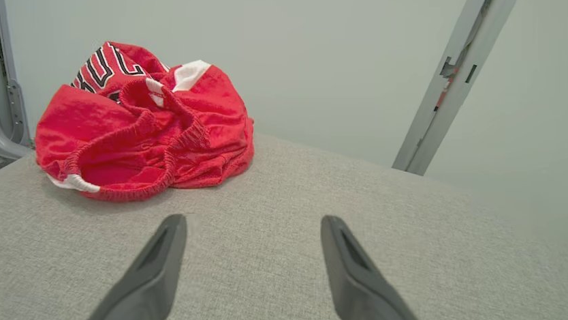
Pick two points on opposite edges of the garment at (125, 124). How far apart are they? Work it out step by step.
Physical size ≈ 20.4 cm
Opposite edges: (48, 107), (253, 154)
Apparent size = sqrt((253 - 48)^2 + (154 - 107)^2) = 210 px
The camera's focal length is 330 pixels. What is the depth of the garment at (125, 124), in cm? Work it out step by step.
Depth = focal length * physical size / apparent size = 330 * 20.4 / 210 = 32.1 cm
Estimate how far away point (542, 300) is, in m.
0.27
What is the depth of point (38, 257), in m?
0.23
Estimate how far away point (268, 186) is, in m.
0.35
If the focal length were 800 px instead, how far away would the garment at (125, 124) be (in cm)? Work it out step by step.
Depth = focal length * physical size / apparent size = 800 * 20.4 / 210 = 77.7 cm
